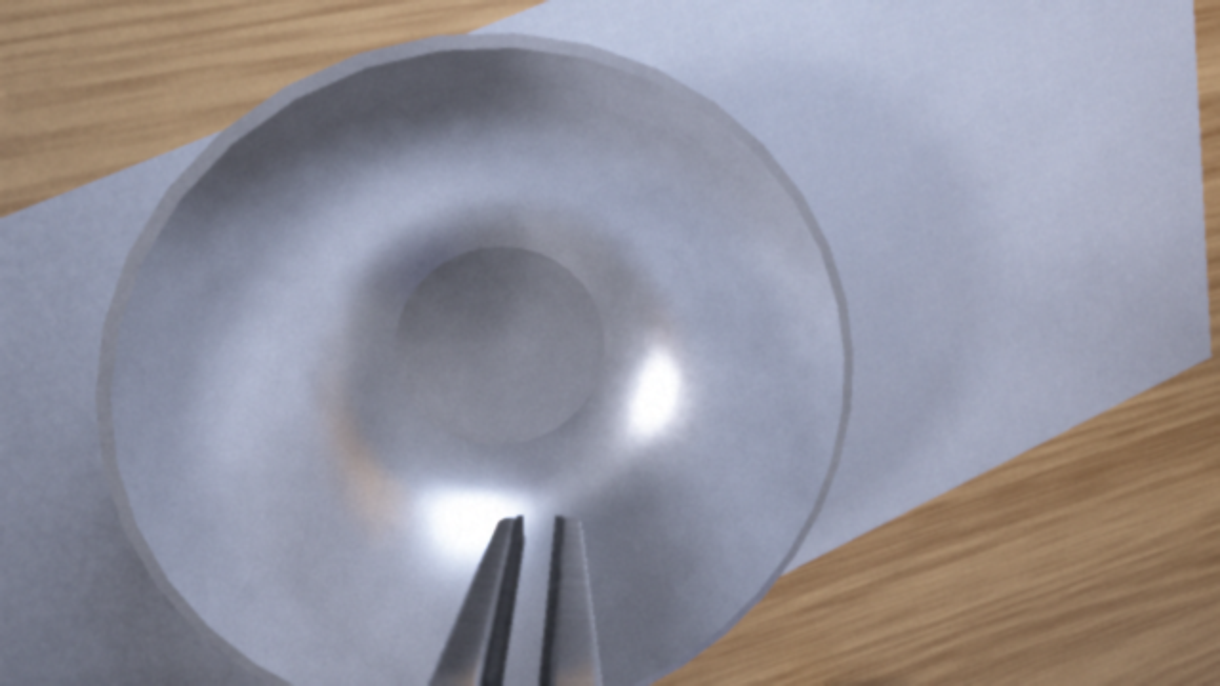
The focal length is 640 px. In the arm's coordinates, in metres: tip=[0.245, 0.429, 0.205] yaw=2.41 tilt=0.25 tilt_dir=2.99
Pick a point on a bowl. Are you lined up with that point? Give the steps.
Bowl: pixel (473, 363)
Where the gripper would land: (496, 333)
Error right in the picture ~ -0.008 m
Error up in the picture ~ -0.010 m
Picture right, in the arm's axes = (cos(yaw), sin(yaw)) = (cos(2.41), sin(2.41)) = (-0.744, 0.668)
Picture up, in the arm's axes = (-sin(yaw), cos(yaw)) = (-0.668, -0.744)
Move = error right * picture right + error up * picture up = -0.008 * (-0.744, 0.668) + (-0.010) * (-0.668, -0.744) = (0.013, 0.002) m
New position = tip + move = (0.245, 0.429) + (0.013, 0.002) = (0.258, 0.431) m
Distance to move = sqrt(0.013**2 + 0.002**2) = 0.013 m
Lined up (within 0.02 m)? 0.013 < 0.02, so yes
